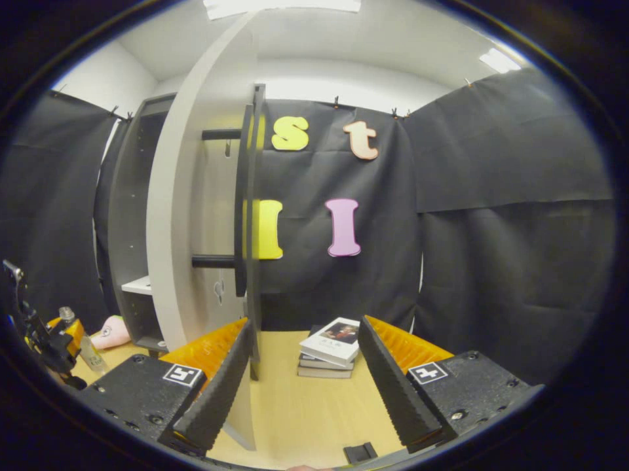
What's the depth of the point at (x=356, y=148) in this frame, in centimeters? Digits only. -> 102.0
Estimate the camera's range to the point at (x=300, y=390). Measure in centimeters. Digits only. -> 44.3
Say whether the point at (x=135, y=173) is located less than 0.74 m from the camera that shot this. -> yes
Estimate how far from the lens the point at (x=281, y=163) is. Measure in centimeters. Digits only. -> 96.0
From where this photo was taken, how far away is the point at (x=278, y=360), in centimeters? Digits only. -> 60.5
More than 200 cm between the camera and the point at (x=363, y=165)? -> no
